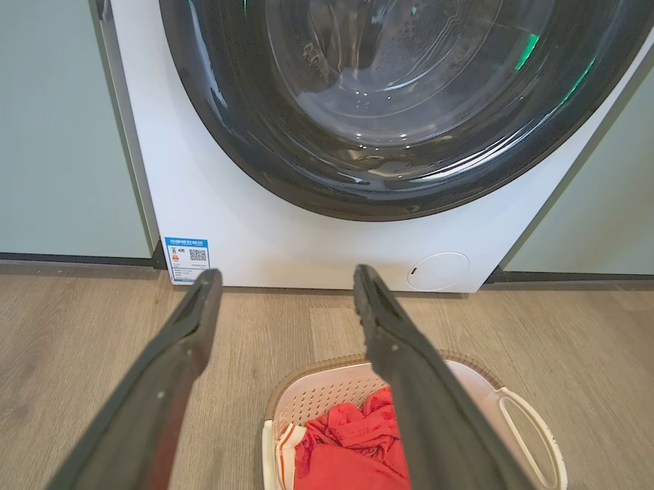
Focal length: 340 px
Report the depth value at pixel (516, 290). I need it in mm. Around 785 mm.
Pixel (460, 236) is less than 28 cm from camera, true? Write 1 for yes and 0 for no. 0
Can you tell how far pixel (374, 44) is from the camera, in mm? Somewhere near 365 mm.
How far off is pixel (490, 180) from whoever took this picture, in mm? Maybe 448 mm.
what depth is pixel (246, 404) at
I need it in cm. 49.5 cm or so.
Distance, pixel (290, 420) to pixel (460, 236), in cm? Looks like 39.0 cm.
